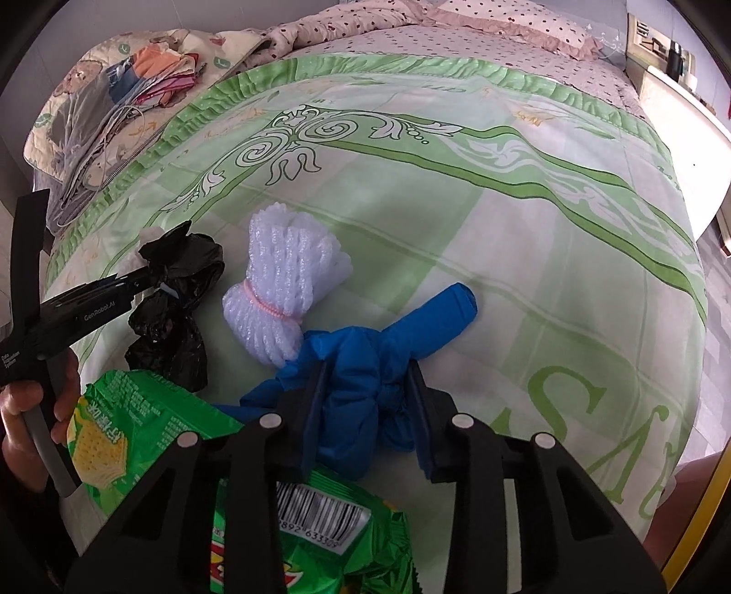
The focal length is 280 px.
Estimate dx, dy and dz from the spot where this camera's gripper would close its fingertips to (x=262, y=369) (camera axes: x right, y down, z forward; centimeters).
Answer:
(-6.0, 0.4, 1.7)

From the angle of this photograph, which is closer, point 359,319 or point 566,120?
point 359,319

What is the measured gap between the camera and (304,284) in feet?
0.393

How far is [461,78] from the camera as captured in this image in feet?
1.126

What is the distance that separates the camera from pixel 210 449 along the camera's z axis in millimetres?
66

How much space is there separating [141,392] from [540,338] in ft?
0.640

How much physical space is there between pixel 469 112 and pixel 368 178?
0.567 feet

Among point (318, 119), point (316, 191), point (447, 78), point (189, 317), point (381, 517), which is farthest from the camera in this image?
point (447, 78)

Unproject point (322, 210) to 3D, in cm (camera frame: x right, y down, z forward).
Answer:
(-3.4, -6.7, 20.8)

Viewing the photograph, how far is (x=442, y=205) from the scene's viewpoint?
7.39 inches

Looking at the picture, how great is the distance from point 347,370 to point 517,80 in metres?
0.531

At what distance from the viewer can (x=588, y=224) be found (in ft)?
0.493

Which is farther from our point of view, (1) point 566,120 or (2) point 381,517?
(1) point 566,120

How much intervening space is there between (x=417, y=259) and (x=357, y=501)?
0.438ft

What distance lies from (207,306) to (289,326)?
0.094 m

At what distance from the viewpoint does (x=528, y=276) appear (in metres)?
0.144

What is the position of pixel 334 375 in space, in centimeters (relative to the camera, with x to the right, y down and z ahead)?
(-1.3, 3.1, 10.7)

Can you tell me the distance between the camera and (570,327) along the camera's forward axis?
0.122 meters

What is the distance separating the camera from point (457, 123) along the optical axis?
251 millimetres

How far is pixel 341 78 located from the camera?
0.418m

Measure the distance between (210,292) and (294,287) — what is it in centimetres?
10.3

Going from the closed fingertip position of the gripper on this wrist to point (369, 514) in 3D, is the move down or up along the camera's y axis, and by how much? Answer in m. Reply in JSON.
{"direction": "down", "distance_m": 0.034}

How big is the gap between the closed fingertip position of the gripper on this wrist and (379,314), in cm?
3.6

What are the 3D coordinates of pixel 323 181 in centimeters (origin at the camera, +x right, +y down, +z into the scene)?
(-3.8, -10.1, 22.9)

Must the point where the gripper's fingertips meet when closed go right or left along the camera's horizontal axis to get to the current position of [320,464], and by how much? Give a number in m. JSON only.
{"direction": "left", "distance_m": 0.018}

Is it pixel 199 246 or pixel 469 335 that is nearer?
pixel 469 335

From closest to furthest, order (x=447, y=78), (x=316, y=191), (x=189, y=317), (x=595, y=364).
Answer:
(x=595, y=364)
(x=189, y=317)
(x=316, y=191)
(x=447, y=78)
